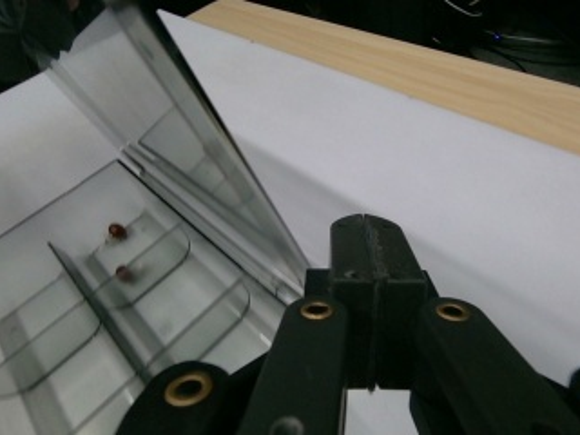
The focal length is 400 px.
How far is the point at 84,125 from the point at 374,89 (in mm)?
270

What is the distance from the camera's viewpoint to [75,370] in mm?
214

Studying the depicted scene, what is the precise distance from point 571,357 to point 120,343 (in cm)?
21.8

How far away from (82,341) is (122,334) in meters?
0.024

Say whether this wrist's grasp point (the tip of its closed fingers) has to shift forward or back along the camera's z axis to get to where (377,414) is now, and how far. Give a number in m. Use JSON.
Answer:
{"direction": "forward", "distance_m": 0.052}

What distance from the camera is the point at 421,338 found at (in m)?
0.065

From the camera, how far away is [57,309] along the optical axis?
24.6 cm

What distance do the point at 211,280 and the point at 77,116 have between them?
10.63 inches

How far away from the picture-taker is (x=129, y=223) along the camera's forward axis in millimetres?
276

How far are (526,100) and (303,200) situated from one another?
19.7 centimetres

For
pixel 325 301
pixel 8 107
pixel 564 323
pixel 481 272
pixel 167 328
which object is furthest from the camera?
pixel 8 107

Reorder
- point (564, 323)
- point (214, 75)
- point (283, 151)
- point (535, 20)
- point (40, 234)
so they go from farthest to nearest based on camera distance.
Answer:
point (535, 20) → point (214, 75) → point (283, 151) → point (40, 234) → point (564, 323)

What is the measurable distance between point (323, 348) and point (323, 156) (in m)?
0.224

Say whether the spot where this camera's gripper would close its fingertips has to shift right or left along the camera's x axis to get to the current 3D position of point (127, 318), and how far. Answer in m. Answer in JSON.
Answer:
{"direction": "left", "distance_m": 0.108}

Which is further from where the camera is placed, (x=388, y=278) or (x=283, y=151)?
(x=283, y=151)

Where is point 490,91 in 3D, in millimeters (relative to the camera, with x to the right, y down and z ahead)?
(164, -103, 309)

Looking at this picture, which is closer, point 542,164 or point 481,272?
point 481,272

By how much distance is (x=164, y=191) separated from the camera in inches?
8.68

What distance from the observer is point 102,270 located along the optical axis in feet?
0.841

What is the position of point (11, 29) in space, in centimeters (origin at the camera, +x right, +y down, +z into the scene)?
(-13.3, -9.0, 19.9)

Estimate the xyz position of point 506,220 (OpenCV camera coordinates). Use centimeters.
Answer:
(11.8, 0.1, 20.6)

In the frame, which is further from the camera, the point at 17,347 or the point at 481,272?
the point at 17,347

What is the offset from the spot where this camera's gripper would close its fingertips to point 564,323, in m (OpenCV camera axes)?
(0.104, 0.041, 0.053)

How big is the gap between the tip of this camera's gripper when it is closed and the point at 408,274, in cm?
3.6

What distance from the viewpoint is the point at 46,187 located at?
33.4 centimetres

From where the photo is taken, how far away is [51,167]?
1.154 feet

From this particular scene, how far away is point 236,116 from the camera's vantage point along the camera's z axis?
33.5 cm
